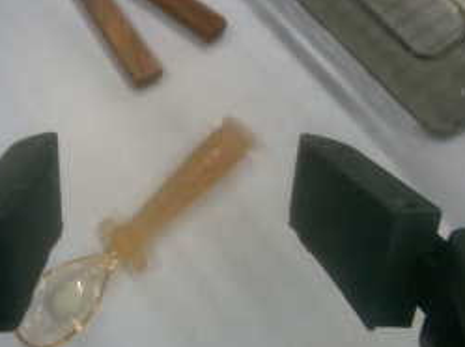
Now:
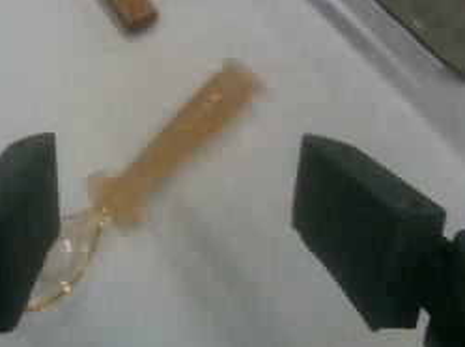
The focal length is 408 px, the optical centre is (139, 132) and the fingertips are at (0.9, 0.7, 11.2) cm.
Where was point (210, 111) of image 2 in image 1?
[210, 165]
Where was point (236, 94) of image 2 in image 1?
[234, 149]
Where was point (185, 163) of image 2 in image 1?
[187, 210]
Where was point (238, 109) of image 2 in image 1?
[235, 162]
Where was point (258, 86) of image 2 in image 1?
[254, 141]
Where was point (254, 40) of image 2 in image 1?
[251, 96]
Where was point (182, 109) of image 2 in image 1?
[185, 161]
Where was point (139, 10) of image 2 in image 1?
[146, 67]
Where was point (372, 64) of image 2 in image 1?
[356, 121]
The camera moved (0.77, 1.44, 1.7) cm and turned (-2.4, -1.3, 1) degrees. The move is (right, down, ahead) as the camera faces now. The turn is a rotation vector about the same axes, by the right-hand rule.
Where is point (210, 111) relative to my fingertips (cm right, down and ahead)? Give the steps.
In image 1: (210, 165)
Lens distortion: small
Without the rotation = (210, 165) rotated by (2.4, 1.3, -1) degrees = (220, 147)
Parallax in y = 147 − 111 = 36 px
Pixels from centre = 147 − 132 = 15 px
Depth = (focal length × move down − pixels from centre × move ahead) ÷ parallax = (408 × 1.44 − 15 × 1.7) ÷ 36 = (587.52 − 25.5) ÷ 36 = 562.02 ÷ 36 = 15.6 cm
Right of the camera = (x − centre x) × depth ÷ focal length = (210 − 139) × 15.6 ÷ 408 = 2.7 cm
Down from the camera = (y − centre y) × depth ÷ focal length = (111 − 132) × 15.6 ÷ 408 = -0.8 cm
From the fingertips = (right, down, depth) − fingertips = (2.7, -0.8, 15.6) − (0.9, 0.7, 11.2) = (1.8, -1.5, 4.4) cm
Between the fingers? no
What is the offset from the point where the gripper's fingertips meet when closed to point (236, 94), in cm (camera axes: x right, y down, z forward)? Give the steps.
In image 1: (234, 149)
Lens distortion: small
Without the rotation = (234, 149) rotated by (2.4, 1.3, -1) degrees = (244, 130)
Parallax in y = 130 − 94 = 36 px
Pixels from centre = 130 − 132 = -2 px
Depth = (focal length × move down − pixels from centre × move ahead) ÷ parallax = (408 × 1.44 − (-2) × 1.7) ÷ 36 = (587.52 − (-3.4)) ÷ 36 = 590.92 ÷ 36 = 16.4 cm
Right of the camera = (x − centre x) × depth ÷ focal length = (236 − 139) × 16.4 ÷ 408 = 3.9 cm
Down from the camera = (y − centre y) × depth ÷ focal length = (94 − 132) × 16.4 ÷ 408 = -1.5 cm
From the fingertips = (right, down, depth) − fingertips = (3.9, -1.5, 16.4) − (0.9, 0.7, 11.2) = (3.0, -2.2, 5.2) cm
Between the fingers? no
